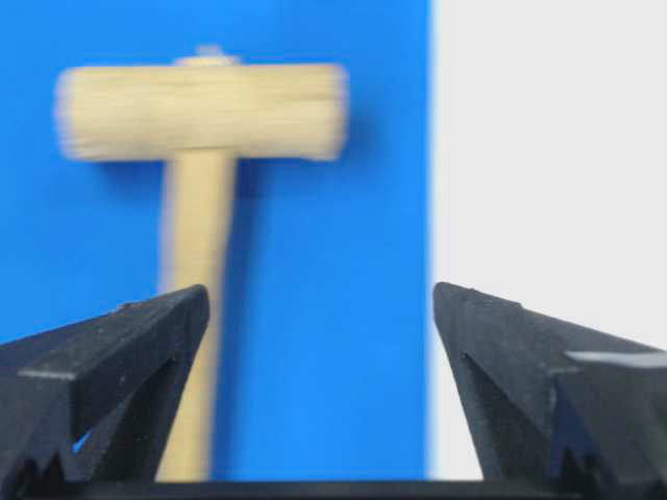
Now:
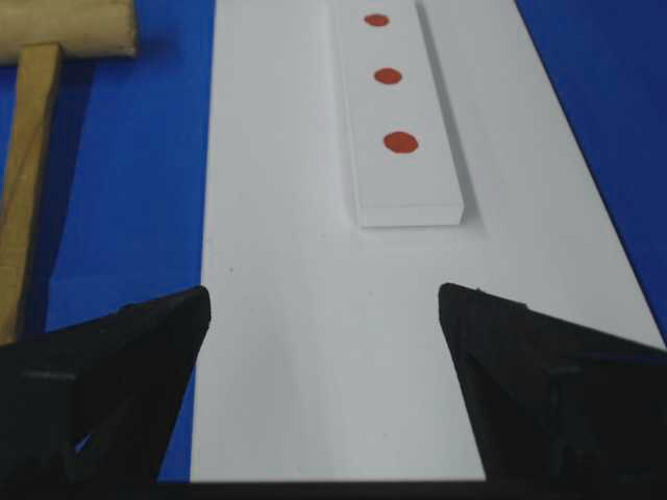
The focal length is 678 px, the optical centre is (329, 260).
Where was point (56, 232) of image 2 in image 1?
out of view
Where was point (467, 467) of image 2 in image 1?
out of view
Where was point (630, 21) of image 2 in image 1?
out of view
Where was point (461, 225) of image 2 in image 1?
out of view
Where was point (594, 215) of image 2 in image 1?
out of view
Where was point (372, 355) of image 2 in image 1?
out of view
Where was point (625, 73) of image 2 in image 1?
out of view
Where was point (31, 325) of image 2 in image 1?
out of view
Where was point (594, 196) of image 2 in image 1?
out of view
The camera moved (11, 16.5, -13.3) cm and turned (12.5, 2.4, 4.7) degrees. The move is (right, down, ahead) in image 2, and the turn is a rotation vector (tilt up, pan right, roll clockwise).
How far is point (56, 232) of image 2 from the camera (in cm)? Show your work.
In image 1: out of view, so can't triangulate
Depth ~ 35.5 cm
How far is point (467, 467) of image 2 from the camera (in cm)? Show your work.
In image 1: out of view, so can't triangulate
Depth ~ 27.9 cm
